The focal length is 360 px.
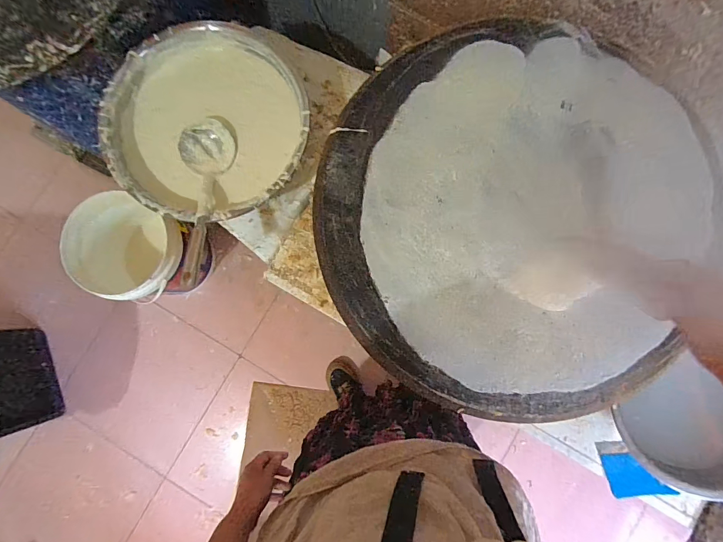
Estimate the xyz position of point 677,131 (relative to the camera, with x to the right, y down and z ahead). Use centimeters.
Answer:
(42.2, -18.6, 47.7)

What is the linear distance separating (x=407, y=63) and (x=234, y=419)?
4.200 feet

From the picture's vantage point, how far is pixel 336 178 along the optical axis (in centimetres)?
49.0

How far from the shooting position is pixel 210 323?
54.31 inches

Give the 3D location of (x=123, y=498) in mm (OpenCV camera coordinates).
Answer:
(-848, 812, 1280)

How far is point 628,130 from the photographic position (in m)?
0.471

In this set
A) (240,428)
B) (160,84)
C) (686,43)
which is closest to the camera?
(686,43)

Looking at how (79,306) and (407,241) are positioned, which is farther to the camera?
(79,306)

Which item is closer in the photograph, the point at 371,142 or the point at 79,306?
the point at 371,142

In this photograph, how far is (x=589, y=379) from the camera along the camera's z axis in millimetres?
455

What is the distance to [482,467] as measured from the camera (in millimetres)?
545

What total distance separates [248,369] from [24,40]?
1067 mm

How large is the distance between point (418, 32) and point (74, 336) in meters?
1.533

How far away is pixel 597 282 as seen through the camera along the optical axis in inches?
17.75

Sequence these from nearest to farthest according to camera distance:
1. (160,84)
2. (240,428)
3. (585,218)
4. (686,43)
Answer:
(585,218) → (686,43) → (160,84) → (240,428)

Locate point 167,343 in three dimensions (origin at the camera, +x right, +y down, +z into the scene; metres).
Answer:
(-0.728, 0.273, 1.355)

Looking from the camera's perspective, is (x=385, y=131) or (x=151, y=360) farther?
(x=151, y=360)

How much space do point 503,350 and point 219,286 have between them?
1.176 meters

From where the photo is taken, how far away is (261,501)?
560mm

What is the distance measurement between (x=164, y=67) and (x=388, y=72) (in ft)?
1.615

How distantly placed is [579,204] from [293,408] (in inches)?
45.58

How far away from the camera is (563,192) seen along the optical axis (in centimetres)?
46.6

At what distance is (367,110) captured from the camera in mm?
499
